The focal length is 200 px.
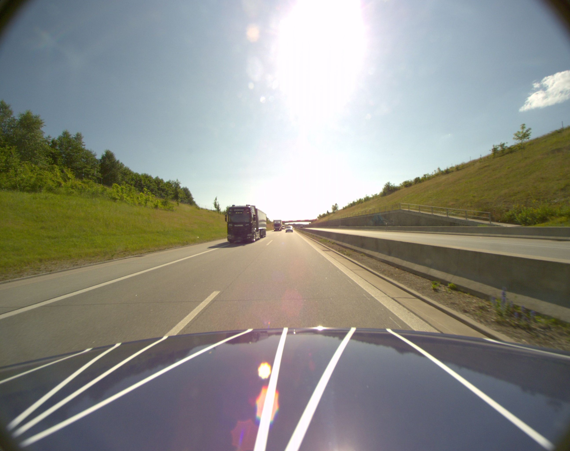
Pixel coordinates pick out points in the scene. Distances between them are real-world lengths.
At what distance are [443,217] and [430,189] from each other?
22.7 metres

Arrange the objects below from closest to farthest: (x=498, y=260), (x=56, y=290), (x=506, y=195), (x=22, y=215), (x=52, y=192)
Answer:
1. (x=56, y=290)
2. (x=498, y=260)
3. (x=22, y=215)
4. (x=52, y=192)
5. (x=506, y=195)

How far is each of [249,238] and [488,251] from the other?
16.1m

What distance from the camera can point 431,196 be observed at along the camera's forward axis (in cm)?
3600

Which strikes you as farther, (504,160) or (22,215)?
(504,160)

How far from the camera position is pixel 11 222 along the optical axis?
1151 cm

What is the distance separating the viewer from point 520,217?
1791 centimetres

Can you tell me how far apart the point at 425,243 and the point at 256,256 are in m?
11.0

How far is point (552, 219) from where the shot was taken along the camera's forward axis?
624 inches

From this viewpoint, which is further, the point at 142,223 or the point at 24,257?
the point at 142,223

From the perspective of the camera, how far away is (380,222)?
40816mm

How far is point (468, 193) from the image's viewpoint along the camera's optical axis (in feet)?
94.7

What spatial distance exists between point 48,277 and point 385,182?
87.4 m

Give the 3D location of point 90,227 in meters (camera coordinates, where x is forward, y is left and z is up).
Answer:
(14.90, 14.59, 0.05)

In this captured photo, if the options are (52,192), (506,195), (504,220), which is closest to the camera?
(52,192)

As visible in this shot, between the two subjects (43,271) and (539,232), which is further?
(539,232)

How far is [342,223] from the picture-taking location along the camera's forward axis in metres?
70.9

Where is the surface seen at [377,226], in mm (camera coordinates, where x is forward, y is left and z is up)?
(37645, -17159, 179)

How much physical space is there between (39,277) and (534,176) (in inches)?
1637

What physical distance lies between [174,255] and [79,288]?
22.8 ft

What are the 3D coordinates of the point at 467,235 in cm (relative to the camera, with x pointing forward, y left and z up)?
(1850, -1673, -70)

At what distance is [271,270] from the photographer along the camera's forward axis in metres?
7.64

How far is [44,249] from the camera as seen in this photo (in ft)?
32.6
